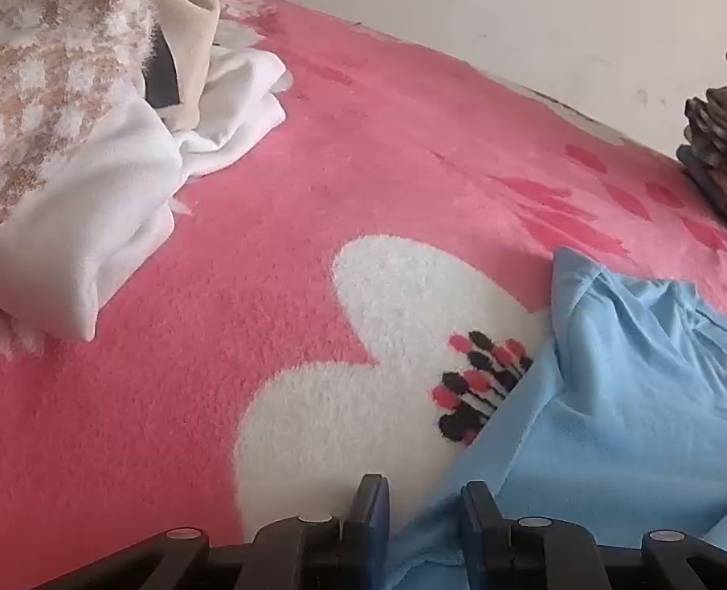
- Distance of the surface at (x=203, y=397) from the lens (mm)?
- 163 millimeters
- From the camera, how far is the surface at (x=525, y=104) (mm)?
- 581 millimeters
- The surface at (x=298, y=526) is how far from the camera (mm)?
- 99 millimeters
- Based on this photo, what's the distance between the surface at (x=480, y=238) and the surface at (x=525, y=104) (mm)?
- 345 millimeters
- Where along the depth axis is the surface at (x=271, y=201), counting from the camera (mm)?
- 258 millimeters
- depth from camera for the surface at (x=553, y=70)
Use mm.
- 1303 millimeters
- Along the viewing direction, how far away is the surface at (x=303, y=299) (mm)?
- 212 millimeters
- Give me the range from the camera to the surface at (x=480, y=238). Use mm.
- 300 millimeters
